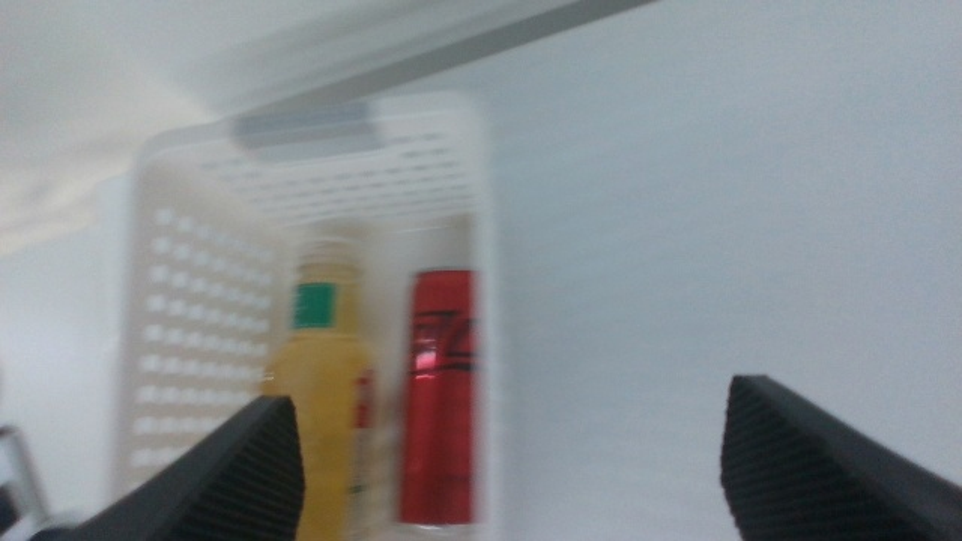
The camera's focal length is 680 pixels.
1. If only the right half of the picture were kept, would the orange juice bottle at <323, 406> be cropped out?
yes
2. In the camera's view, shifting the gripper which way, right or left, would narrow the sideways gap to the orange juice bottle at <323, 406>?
left
